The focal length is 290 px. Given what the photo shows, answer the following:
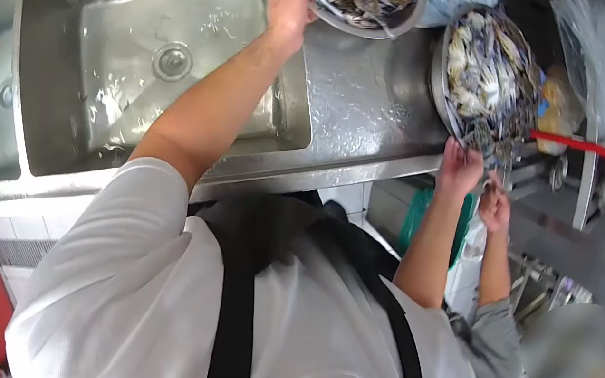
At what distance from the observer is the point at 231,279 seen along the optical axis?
197mm

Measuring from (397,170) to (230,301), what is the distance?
1.661ft

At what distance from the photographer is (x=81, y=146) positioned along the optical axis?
653 millimetres

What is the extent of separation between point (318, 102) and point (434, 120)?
302 millimetres

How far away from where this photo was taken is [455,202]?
0.481 m

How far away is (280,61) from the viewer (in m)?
0.379

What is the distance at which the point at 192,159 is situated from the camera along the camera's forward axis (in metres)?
0.313

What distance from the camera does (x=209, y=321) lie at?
0.158m

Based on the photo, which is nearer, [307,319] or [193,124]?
[307,319]

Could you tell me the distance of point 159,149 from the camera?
290 mm

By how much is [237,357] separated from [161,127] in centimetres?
25.4

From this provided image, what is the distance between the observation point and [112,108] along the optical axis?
69.7 cm

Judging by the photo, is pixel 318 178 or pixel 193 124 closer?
pixel 193 124

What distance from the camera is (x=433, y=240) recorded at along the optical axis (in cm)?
45.8

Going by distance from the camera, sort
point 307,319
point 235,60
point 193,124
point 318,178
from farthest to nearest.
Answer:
point 318,178 > point 235,60 > point 193,124 > point 307,319

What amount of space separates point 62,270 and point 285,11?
1.347 feet

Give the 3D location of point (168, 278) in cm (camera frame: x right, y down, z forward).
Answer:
(-8.3, 5.9, 16.6)

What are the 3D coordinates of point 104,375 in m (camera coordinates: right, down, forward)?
(-0.095, 0.102, 0.102)

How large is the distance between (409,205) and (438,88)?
0.717 metres

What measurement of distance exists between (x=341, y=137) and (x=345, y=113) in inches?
1.88

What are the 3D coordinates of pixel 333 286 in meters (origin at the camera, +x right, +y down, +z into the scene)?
(0.030, 0.087, 0.252)

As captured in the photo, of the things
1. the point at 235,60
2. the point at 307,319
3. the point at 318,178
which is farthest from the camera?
the point at 318,178
